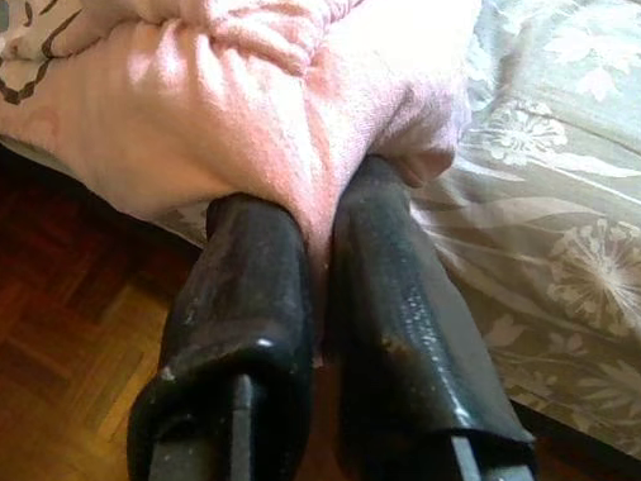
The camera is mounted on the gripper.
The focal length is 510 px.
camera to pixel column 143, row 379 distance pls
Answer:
70.1 centimetres.
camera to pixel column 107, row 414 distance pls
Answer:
68.3 centimetres.
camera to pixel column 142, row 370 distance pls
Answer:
70.6 centimetres.
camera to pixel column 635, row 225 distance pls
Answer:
36.2 centimetres.
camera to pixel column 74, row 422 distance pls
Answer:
67.9 centimetres.
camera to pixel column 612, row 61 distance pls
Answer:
41.2 centimetres.
